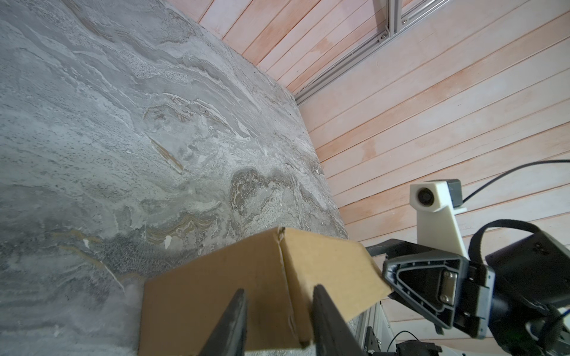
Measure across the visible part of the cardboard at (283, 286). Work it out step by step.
Actual size ≈ 21.2 cm
Endpoints: (143, 297), (382, 280)
Size in pixels = √((382 - 143)² + (297 - 280)²) = 240 px
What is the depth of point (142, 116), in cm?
22.8
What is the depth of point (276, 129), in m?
0.519
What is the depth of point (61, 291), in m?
0.134
